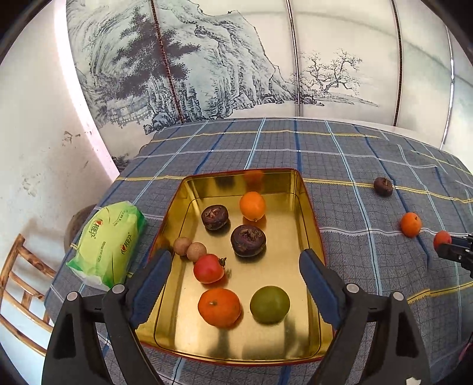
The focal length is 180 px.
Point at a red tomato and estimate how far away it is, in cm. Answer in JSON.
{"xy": [209, 269], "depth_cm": 18.1}
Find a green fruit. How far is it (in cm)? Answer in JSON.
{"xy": [270, 304], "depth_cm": 13.9}
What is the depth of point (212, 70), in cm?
55.3
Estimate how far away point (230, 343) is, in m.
0.141
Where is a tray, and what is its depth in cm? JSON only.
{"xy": [174, 328], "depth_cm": 15.6}
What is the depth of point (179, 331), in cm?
15.3
